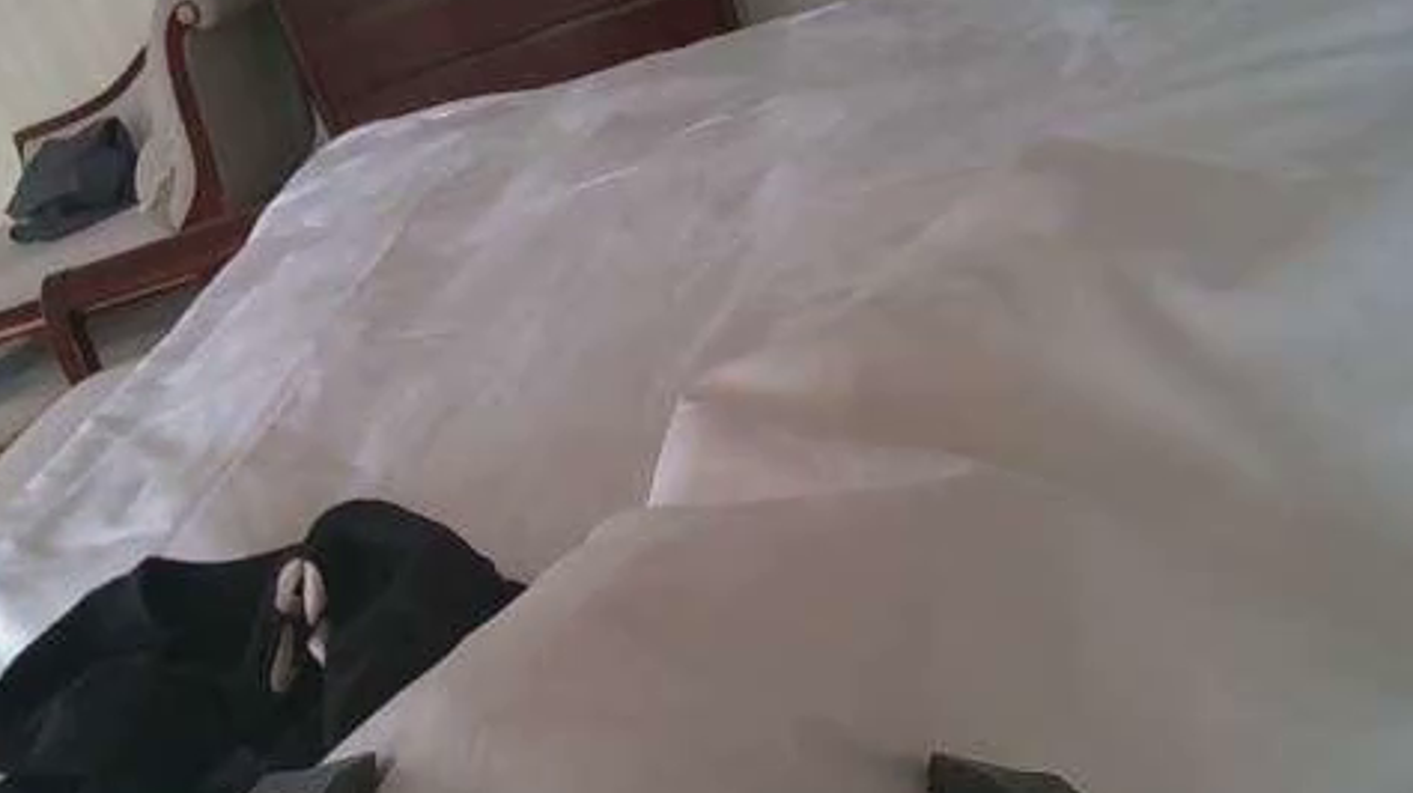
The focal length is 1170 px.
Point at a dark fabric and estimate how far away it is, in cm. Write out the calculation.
Position in the image: (81, 180)
Endpoints: (53, 142), (86, 225)
Span in pixels = √((86 - 53)² + (225 - 142)²) = 89 px
Real span ≈ 25.4 cm
Depth = focal length · real span / span in pixels = 1170 · 25.4 / 89 = 333.9 cm
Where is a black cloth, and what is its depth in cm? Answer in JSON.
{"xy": [141, 711], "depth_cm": 52.3}
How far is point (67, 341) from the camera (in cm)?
189.2
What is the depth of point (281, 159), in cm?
340.0
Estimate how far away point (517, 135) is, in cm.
141.1
